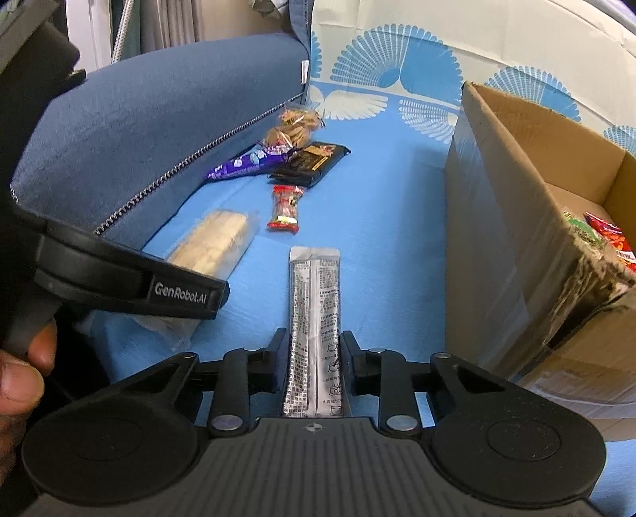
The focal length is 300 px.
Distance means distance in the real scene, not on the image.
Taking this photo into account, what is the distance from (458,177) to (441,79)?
386 millimetres

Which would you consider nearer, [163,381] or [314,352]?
[163,381]

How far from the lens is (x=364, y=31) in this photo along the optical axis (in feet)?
1.54

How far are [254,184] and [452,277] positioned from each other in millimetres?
235

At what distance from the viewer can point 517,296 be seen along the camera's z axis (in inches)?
3.89

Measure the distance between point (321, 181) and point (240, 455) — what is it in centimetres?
31.9

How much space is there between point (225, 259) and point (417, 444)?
192 millimetres

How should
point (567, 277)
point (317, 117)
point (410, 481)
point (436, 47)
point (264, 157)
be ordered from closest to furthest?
1. point (410, 481)
2. point (567, 277)
3. point (264, 157)
4. point (317, 117)
5. point (436, 47)

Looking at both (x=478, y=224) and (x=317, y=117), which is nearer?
(x=478, y=224)

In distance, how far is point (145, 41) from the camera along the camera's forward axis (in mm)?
534

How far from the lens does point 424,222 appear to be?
0.29 meters

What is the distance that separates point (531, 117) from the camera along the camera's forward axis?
26.9cm

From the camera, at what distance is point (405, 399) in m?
0.07

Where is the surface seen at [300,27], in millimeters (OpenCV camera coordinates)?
(-32, -517, 489)

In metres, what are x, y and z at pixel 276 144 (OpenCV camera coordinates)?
(-0.049, -0.155, 0.353)

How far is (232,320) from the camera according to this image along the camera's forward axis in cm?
20.3

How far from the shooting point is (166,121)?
0.828 feet

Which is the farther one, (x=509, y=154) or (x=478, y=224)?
(x=478, y=224)

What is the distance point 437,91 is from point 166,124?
1.693ft

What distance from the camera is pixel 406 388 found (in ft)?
0.23

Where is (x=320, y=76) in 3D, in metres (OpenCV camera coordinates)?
(0.012, -0.415, 0.551)

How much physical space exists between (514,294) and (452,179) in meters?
0.23

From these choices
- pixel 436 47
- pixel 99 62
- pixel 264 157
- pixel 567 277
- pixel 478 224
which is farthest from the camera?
pixel 99 62
